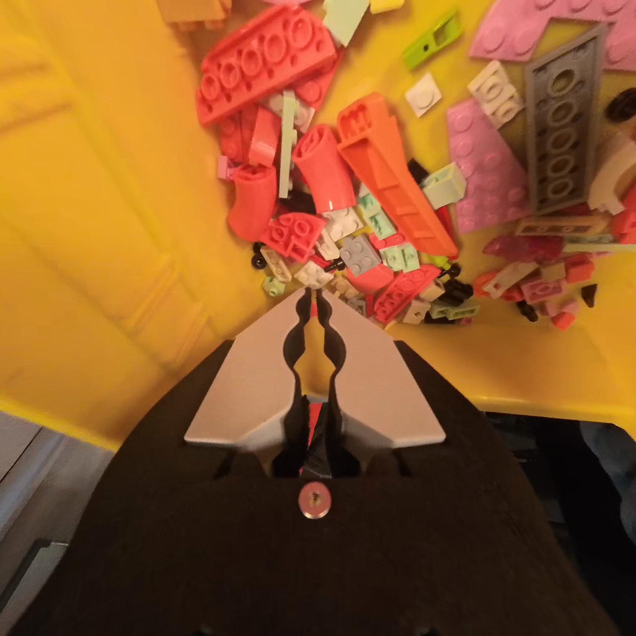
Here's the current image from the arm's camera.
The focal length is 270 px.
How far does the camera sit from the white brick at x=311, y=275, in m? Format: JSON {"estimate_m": 0.144}
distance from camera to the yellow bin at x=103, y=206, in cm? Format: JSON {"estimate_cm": 6.2}
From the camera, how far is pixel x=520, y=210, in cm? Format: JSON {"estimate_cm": 10.3}
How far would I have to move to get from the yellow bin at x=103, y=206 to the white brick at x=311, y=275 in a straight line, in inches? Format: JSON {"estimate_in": 3.7}
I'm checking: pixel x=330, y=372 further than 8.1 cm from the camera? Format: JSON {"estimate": true}
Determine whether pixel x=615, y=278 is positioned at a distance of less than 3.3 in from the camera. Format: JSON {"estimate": false}
